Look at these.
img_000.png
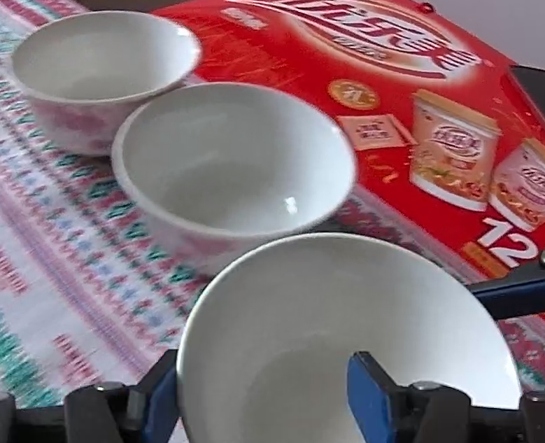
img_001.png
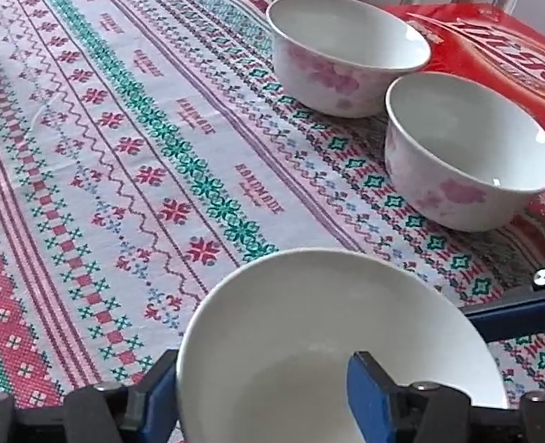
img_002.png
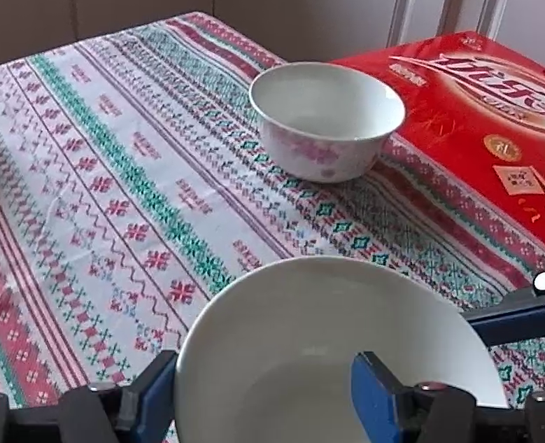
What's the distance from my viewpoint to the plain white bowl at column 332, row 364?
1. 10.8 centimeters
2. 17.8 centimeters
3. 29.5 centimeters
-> 2
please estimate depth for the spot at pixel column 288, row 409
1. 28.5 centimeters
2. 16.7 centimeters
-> 2
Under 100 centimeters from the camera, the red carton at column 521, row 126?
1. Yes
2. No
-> 1
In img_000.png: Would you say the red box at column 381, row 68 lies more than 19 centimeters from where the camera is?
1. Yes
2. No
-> 1
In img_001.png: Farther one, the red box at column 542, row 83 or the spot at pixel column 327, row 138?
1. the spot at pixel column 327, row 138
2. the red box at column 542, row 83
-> 2
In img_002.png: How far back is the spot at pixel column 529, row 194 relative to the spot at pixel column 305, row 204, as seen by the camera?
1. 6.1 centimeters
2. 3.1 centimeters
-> 1
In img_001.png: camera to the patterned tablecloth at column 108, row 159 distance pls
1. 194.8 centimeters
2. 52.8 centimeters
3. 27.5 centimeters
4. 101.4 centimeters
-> 3
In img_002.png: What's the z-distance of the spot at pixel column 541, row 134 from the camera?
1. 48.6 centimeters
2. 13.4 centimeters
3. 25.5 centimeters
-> 1
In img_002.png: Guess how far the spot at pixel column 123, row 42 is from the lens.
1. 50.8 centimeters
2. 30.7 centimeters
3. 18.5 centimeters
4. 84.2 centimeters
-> 1
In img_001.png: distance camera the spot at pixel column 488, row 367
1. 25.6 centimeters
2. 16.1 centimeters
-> 2
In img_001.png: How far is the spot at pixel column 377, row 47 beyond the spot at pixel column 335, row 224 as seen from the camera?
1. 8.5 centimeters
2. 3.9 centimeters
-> 1
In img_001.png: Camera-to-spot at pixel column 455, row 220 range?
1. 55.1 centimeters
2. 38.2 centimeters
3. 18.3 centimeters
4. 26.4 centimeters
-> 4
